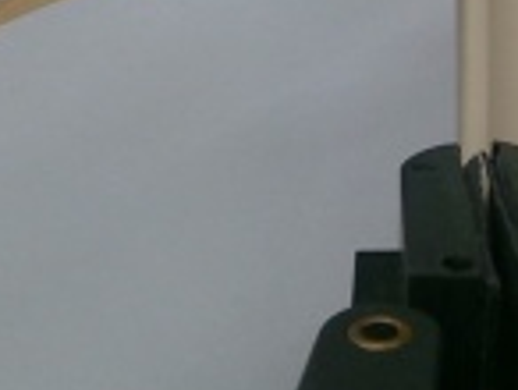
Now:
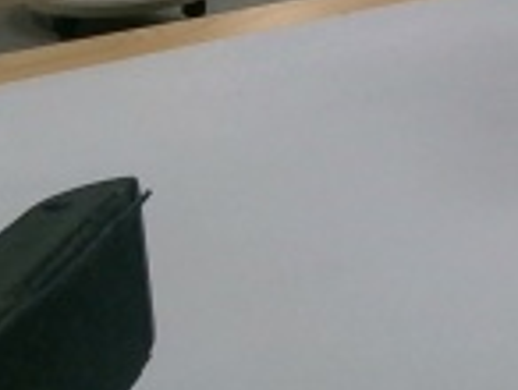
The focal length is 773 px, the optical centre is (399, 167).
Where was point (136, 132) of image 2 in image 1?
out of view
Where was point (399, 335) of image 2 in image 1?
[165, 351]
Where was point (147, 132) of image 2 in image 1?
out of view
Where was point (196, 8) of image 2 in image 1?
out of view
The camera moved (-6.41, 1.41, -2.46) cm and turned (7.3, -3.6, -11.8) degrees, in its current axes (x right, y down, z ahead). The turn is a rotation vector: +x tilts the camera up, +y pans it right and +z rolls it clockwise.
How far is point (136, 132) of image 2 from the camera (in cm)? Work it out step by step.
Match in image 1: out of view, so can't triangulate
Depth by eye ≈ 34.6 cm
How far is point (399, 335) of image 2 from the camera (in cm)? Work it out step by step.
Match in image 1: (165, 351)
Lens distortion: small
Corrected for the turn = (165, 351) rotated by (-7.3, 3.6, 11.8) degrees = (166, 405)
Disparity in x = 166 - 399 = -233 px
Pixels from centre = 166 - 399 = -233 px
Depth = (focal length * move right - pixels from centre * move ahead) / disparity = (773 * (-6.41) - (-233) * (-2.46)) / (-233) = (-4954.93 - 573.18) / (-233) = -5528.11 / (-233) = 23.7 cm
